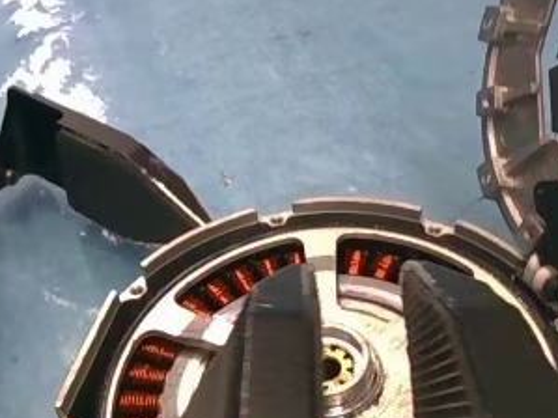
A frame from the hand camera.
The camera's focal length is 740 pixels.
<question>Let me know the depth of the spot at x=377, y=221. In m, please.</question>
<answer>Approx. 0.15 m</answer>
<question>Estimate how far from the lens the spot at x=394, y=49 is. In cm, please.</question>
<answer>Approx. 27 cm</answer>
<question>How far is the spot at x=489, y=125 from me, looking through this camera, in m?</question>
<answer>Approx. 0.16 m</answer>
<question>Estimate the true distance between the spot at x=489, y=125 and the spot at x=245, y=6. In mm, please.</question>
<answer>Approx. 180 mm</answer>
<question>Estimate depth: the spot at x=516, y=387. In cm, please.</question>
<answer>Approx. 7 cm</answer>
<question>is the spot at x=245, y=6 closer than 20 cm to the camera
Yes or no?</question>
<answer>No</answer>
